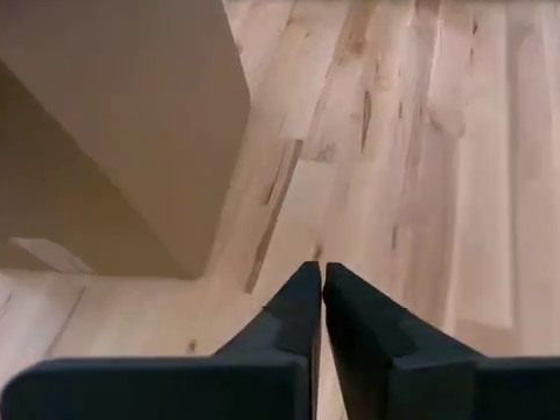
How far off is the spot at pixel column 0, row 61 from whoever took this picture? 16.9cm
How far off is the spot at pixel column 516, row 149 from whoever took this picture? 40.6cm
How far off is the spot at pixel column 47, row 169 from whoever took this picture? 23.8cm
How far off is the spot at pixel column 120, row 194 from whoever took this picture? 25.6cm
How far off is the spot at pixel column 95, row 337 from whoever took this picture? 36.9cm
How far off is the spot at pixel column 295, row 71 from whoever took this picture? 53.5cm
